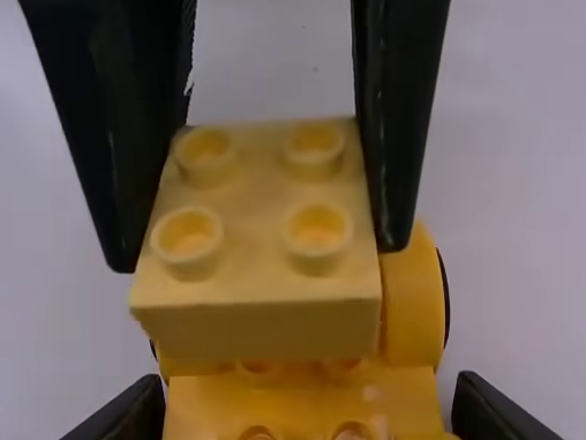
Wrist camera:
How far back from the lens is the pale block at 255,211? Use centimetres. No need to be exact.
That's 7 cm.
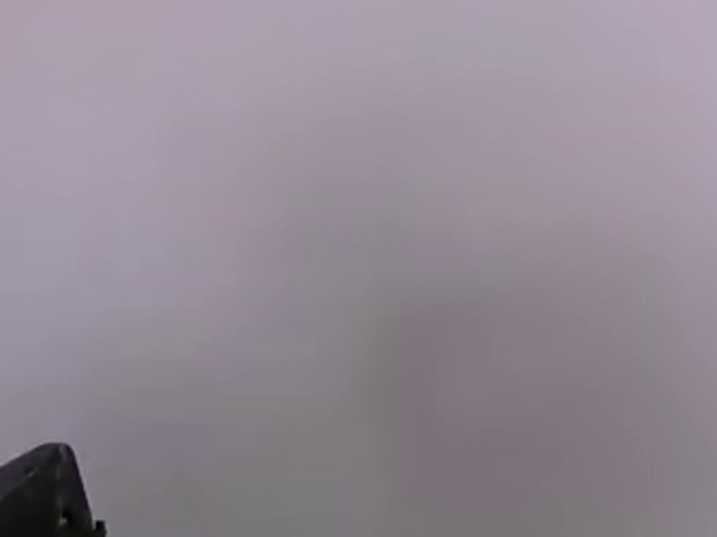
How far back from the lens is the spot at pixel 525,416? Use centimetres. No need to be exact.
That's 15 cm.
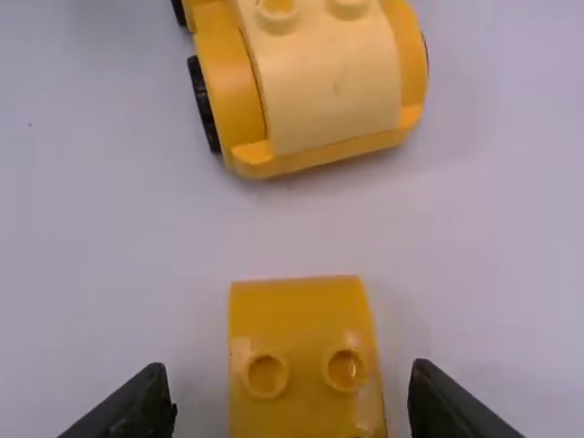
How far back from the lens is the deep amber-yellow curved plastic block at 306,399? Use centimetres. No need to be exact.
That's 8 cm.
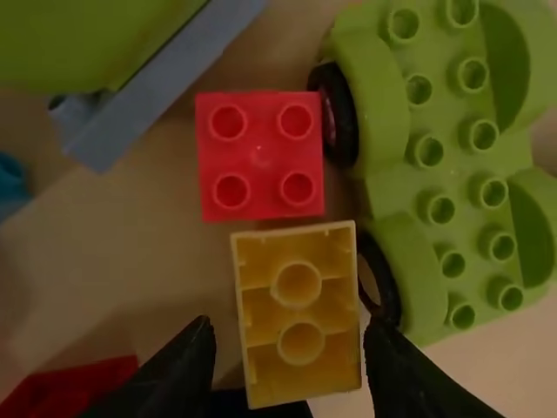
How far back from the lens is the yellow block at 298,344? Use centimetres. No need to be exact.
That's 9 cm.
